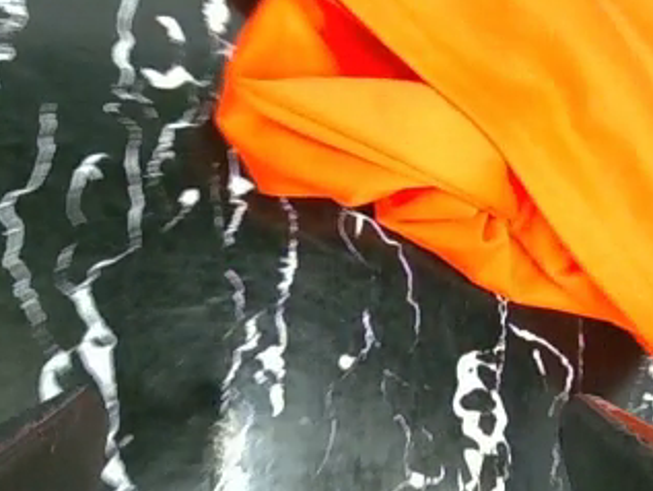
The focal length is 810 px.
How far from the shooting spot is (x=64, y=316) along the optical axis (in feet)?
0.968

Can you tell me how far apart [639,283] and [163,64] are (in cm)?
21.1

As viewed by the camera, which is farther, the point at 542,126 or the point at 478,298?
the point at 478,298

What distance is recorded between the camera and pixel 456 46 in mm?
313

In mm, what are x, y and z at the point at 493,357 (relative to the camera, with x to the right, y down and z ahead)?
(73, 49, 346)

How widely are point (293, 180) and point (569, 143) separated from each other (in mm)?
110

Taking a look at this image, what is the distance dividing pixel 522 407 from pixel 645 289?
72 mm

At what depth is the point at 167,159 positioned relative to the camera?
318 millimetres

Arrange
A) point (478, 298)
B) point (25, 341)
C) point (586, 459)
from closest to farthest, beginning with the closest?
1. point (586, 459)
2. point (25, 341)
3. point (478, 298)

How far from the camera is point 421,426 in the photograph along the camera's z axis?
1.083 ft

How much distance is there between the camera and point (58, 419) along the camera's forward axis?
0.127 m

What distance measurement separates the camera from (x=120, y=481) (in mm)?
290

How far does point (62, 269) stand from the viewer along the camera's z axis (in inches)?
11.74

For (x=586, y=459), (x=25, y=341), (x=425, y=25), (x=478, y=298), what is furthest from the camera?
(x=478, y=298)

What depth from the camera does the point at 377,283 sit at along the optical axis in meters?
0.335

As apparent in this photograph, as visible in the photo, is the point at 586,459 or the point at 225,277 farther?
the point at 225,277

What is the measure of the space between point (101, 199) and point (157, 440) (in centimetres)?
9.3

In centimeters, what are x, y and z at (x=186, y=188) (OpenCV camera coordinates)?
(-5.4, -2.1, 31.8)

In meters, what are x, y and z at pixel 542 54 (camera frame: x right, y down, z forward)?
(0.083, -0.073, 0.314)

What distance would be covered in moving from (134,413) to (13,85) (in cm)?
13.0

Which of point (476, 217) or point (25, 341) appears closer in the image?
point (25, 341)

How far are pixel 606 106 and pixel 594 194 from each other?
0.035 m

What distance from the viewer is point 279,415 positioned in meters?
0.313
